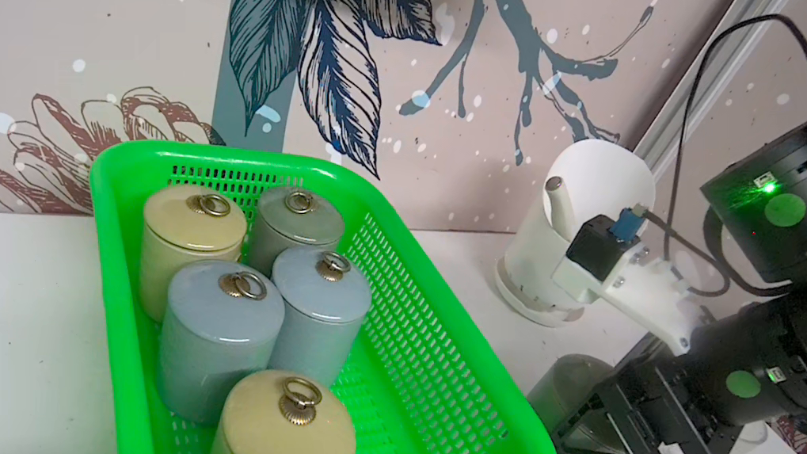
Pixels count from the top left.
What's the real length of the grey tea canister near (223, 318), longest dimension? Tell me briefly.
Best guess, 4.2 inches.

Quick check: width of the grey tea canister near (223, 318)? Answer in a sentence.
My estimate is 2.8 inches.

